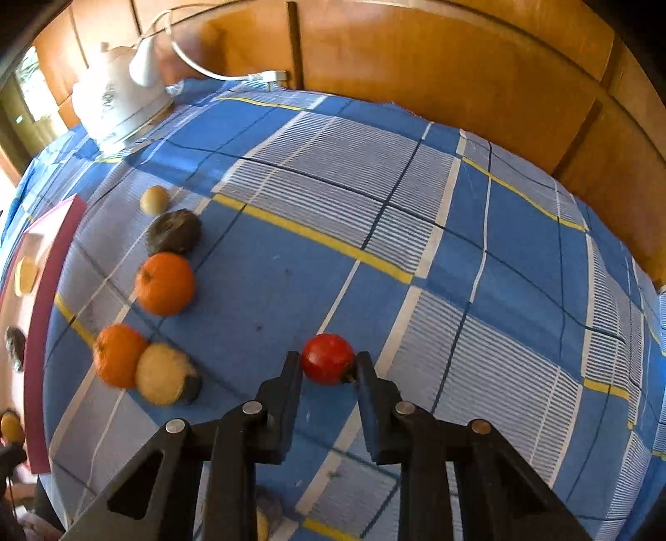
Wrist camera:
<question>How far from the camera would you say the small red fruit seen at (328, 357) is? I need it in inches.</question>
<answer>4.2 inches.</answer>
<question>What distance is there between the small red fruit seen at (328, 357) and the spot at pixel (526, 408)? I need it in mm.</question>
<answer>138 millimetres or so.</answer>
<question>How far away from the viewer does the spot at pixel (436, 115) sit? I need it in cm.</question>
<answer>Estimated at 24.6 centimetres.</answer>
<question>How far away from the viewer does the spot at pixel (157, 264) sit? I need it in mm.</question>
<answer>Depth: 124 millimetres.</answer>
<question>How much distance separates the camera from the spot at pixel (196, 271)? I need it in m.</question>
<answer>Around 0.159 metres.</answer>
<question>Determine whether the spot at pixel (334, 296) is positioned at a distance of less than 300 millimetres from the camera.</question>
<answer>yes</answer>
